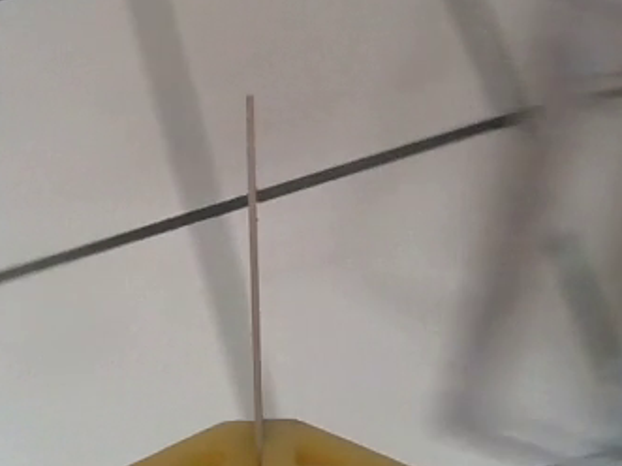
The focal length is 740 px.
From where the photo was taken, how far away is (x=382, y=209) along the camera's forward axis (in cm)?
23.1

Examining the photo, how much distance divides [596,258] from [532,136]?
0.040 meters

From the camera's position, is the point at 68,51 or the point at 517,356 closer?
the point at 517,356

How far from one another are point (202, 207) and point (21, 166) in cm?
6.5

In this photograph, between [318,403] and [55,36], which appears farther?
[55,36]

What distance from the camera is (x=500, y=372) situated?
0.220 m

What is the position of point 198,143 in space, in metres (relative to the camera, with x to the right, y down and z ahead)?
(-0.037, -0.029, 0.239)

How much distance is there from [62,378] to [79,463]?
2.6 centimetres

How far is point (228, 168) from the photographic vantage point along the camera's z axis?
0.237m

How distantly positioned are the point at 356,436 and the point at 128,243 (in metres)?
0.092

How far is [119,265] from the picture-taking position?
23.5 cm

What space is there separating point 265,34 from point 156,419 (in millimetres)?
128

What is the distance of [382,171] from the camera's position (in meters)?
0.233

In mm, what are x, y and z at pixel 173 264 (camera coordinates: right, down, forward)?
(-44, 10, 234)

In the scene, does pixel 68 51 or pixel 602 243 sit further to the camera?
pixel 68 51

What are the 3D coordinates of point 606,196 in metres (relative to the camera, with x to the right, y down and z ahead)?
(0.086, -0.011, 0.225)

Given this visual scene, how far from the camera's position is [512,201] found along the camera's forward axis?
228 mm

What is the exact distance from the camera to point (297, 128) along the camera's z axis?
0.237 m

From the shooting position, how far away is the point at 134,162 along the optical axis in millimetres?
240

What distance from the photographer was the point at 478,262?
226 mm

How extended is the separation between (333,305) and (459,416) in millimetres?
48
